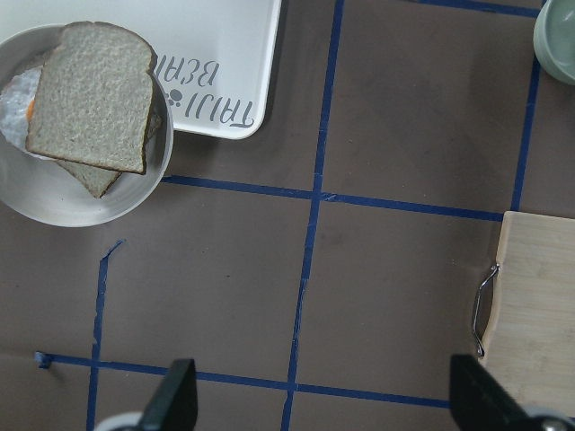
Q1. So how far away from us is pixel (x=111, y=141) in this picture (inches)? Leave out the unit.
A1. 14.7

Q2. Estimate the distance between the camera and pixel (x=361, y=83). (Unit: inches) Leave out the unit.
A2. 19.0

Q3. Compare the depth of pixel (x=479, y=216) and pixel (x=4, y=181). Which is farther?
A3. pixel (x=479, y=216)

Q4. Report the depth value at pixel (x=427, y=27). (Unit: inches) Leave out the unit.
A4. 18.8

Q5. How far does the camera sit from pixel (x=428, y=243) (inches)? Leave out the unit.
A5. 19.6

Q6. What's the camera depth reading for pixel (x=66, y=246) (inches)? Leave out the unit.
A6. 19.7

Q7. distance from pixel (x=427, y=27) to pixel (x=66, y=246) (inches)? Leave out the unit.
A7. 19.5

